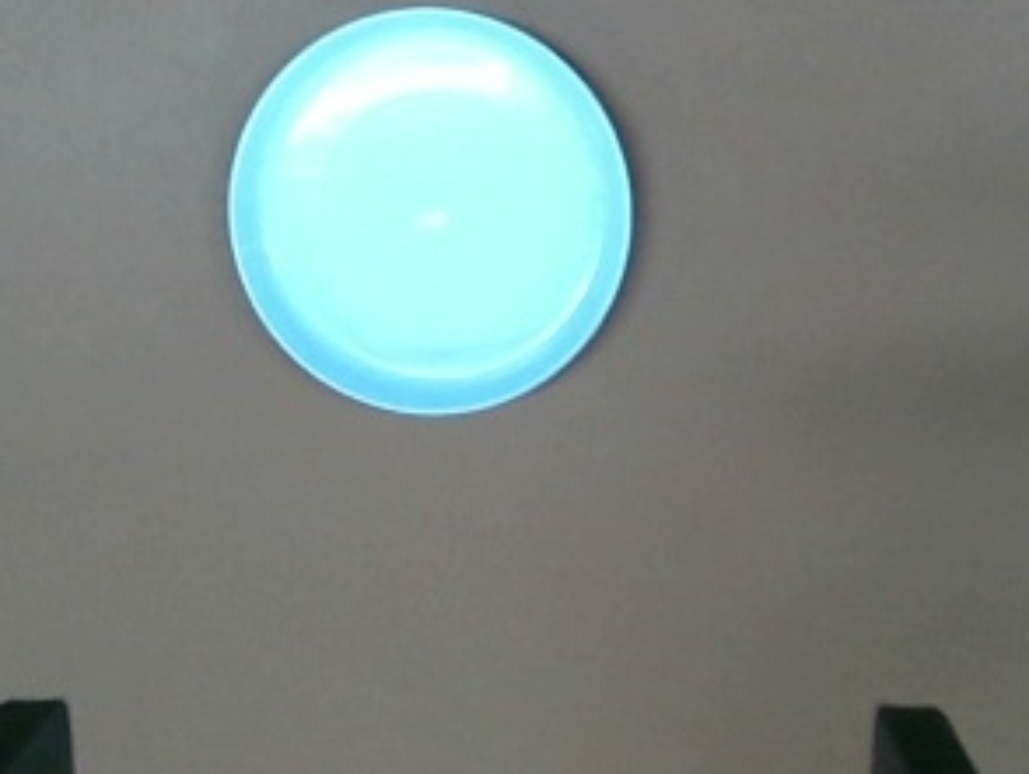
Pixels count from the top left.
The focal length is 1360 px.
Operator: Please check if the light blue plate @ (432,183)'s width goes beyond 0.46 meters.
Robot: no
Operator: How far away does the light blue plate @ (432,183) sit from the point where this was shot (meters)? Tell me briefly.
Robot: Around 0.628 meters.
